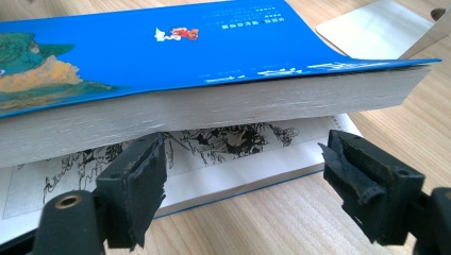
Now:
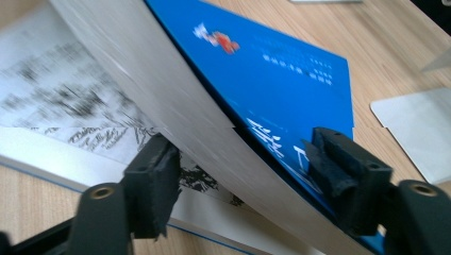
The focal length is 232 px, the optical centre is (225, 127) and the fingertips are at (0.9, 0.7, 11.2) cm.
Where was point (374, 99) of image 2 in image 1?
[319, 23]
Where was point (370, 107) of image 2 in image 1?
[317, 31]
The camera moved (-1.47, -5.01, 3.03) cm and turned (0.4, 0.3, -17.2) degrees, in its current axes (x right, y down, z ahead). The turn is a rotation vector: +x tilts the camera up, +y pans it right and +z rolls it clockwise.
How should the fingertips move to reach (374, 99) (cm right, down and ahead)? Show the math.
In image 1: (319, 23)
Lens distortion: small
Corrected for the turn = (319, 23) rotated by (-0.4, -0.3, 17.2) degrees = (344, 57)
Parallax in y = 57 - 99 = -42 px
Pixels from centre = 57 - 127 = -70 px
Depth = (focal length * move down - pixels from centre * move ahead) / parallax = (232 * (-5.01) - (-70) * 3.03) / (-42) = (-1162.32 - (-212.1)) / (-42) = -950.22 / (-42) = 22.6 cm
Right of the camera ~ 14.7 cm
Down from the camera ~ -2.8 cm
From the fingertips = (right, down, depth) - fingertips = (14.7, -2.8, 22.6) - (0.9, 0.7, 11.2) = (13.8, -3.5, 11.4) cm
Would closing now pinch that exact spot? no
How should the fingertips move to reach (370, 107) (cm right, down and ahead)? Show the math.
In image 1: (317, 31)
Lens distortion: small
Corrected for the turn = (317, 31) rotated by (-0.4, -0.3, 17.2) degrees = (339, 64)
Parallax in y = 64 - 107 = -43 px
Pixels from centre = 64 - 127 = -63 px
Depth = (focal length * move down - pixels from centre * move ahead) / parallax = (232 * (-5.01) - (-63) * 3.03) / (-43) = (-1162.32 - (-190.89)) / (-43) = -971.43 / (-43) = 22.6 cm
Right of the camera = (x - centre x) * depth / focal length = (370 - 225) * 22.6 / 232 = 14.1 cm
Down from the camera = (y - centre y) * depth / focal length = (107 - 127) * 22.6 / 232 = -1.9 cm
From the fingertips = (right, down, depth) - fingertips = (14.1, -1.9, 22.6) - (0.9, 0.7, 11.2) = (13.2, -2.6, 11.4) cm
Would closing now pinch that exact spot? no
